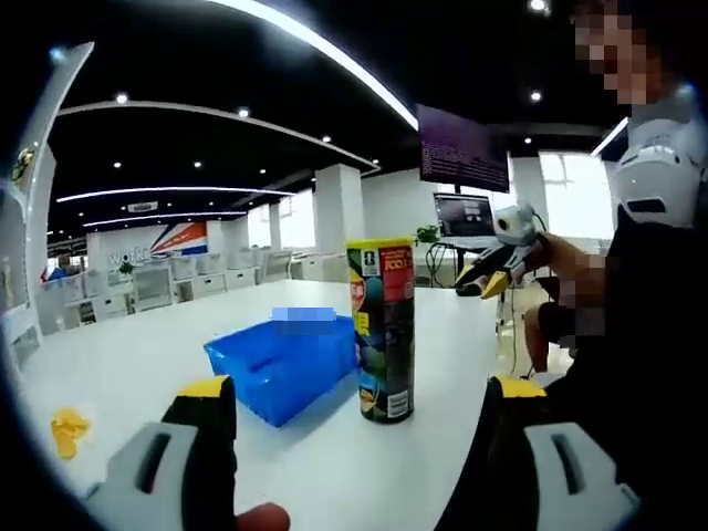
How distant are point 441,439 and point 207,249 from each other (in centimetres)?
679.9

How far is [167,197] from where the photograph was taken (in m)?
4.116

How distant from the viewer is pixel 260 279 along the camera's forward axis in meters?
2.725

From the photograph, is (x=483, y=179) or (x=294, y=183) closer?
(x=483, y=179)

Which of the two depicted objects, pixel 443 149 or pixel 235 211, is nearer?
pixel 443 149

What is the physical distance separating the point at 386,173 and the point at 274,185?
2.785 m

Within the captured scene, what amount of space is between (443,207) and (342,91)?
2416 millimetres

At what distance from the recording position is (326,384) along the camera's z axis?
1.001 feet

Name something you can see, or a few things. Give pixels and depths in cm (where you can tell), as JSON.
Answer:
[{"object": "person", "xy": [647, 254]}, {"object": "white table", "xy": [166, 355]}, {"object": "blue box", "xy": [283, 363]}, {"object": "chip container", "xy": [383, 330], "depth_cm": 21.2}]

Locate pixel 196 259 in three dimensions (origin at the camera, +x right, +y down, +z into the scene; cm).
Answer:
(-173.9, -10.7, 200.9)

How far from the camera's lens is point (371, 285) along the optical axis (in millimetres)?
209

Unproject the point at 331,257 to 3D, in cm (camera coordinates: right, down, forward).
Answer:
(-46.7, -19.1, 357.5)

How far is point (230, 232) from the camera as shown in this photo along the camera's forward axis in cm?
566.5

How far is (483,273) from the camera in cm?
39.6

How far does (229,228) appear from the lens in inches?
222.66

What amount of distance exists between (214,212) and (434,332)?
259.34 inches

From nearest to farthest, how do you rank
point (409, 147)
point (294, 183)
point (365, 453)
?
point (365, 453), point (409, 147), point (294, 183)

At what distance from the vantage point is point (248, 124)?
2688 mm
